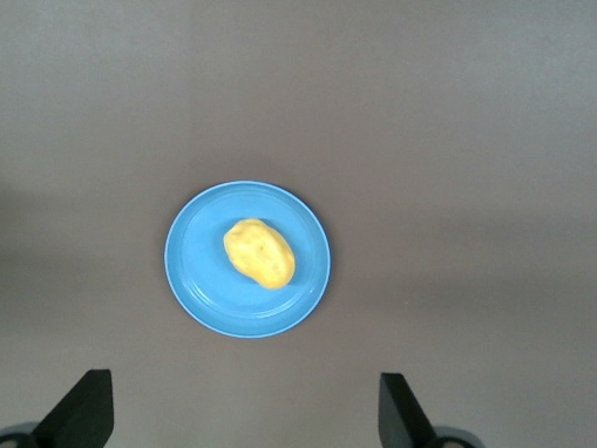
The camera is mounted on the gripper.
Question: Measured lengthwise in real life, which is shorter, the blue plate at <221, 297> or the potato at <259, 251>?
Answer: potato

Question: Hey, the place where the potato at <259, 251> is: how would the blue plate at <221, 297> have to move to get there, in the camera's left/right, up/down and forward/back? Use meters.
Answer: right by 0.052, up by 0.063, back by 0.070

